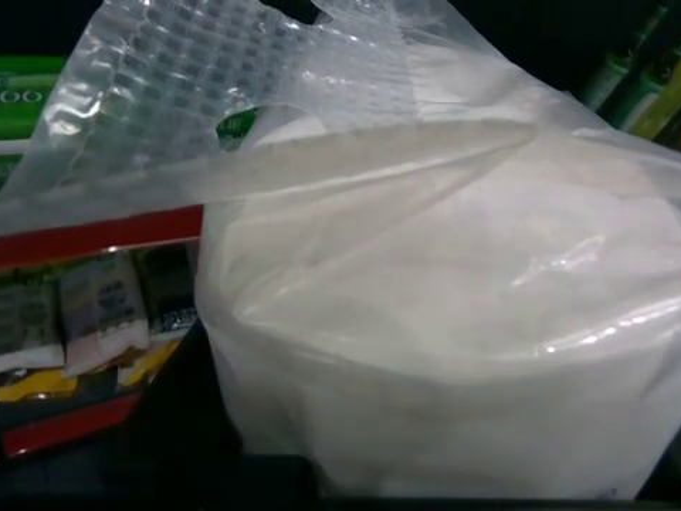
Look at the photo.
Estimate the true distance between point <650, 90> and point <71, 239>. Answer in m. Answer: Around 0.789 meters.
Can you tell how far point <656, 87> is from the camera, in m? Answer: I'd estimate 0.677 meters.
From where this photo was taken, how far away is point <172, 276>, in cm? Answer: Around 72.4 centimeters.
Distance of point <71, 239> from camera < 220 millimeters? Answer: No
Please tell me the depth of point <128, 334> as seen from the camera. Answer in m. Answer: Approximately 0.676 meters.
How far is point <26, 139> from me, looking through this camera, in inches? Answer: 12.4 inches or so.
